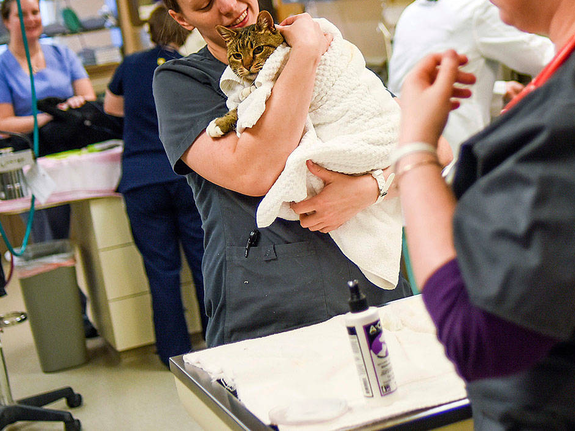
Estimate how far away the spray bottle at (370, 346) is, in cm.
111.1
